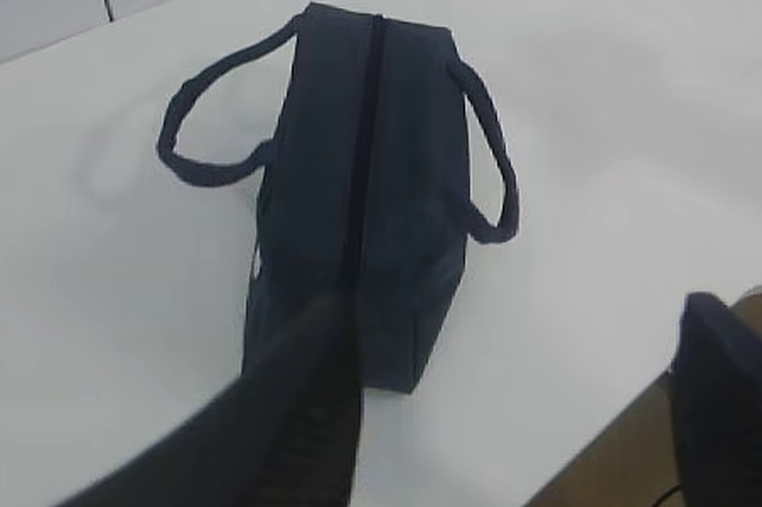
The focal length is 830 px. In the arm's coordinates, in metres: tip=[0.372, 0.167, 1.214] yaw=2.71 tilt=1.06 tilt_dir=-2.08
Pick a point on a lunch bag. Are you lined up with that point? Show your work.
Lunch bag: pixel (370, 181)
Spot straight below the gripper: below the picture
Gap right in the picture ≈ -0.042 m
Gap up in the picture ≈ 0.240 m
Picture right, in the arm's axes = (cos(yaw), sin(yaw)) = (cos(2.71), sin(2.71)) = (-0.908, 0.418)
Picture up, in the arm's axes = (-sin(yaw), cos(yaw)) = (-0.418, -0.908)
Move = gap right × picture right + gap up × picture up = -0.042 × (-0.908, 0.418) + 0.240 × (-0.418, -0.908) = (-0.062, -0.235) m
Target = tip + move = (0.372, 0.167) + (-0.062, -0.235) = (0.310, -0.068) m
Distance to move = √((-0.062)² + (-0.235)²) = 0.243 m
Lined up (within 0.02 m)? 0.243 ≥ 0.02, so no
